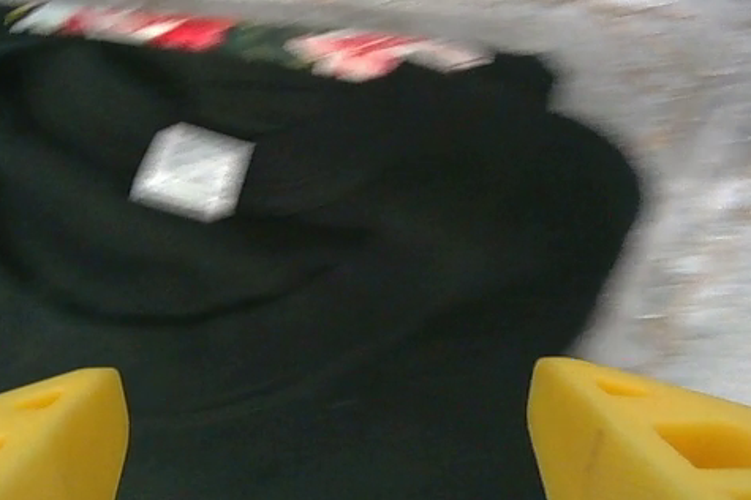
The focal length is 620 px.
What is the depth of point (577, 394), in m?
0.077
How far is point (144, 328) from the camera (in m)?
0.182
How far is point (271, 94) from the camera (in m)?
0.203
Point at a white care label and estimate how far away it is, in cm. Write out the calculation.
Position in the image: (193, 170)
Opposite edges: (144, 157), (241, 186)
Apparent size = sqrt((241 - 144)^2 + (186 - 157)^2) = 101 px
Physical size ≈ 3.3 cm
Distance from the camera = focal length * physical size / apparent size = 620 * 3.3 / 101 = 20.3 cm
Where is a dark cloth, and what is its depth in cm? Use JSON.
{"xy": [323, 348], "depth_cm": 17.4}
